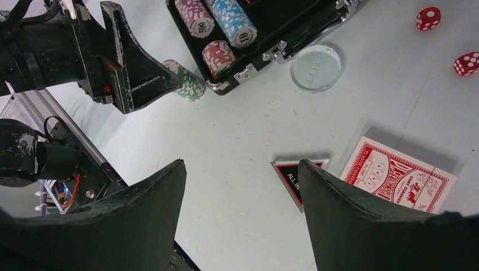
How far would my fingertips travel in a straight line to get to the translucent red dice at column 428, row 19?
Approx. 277 mm

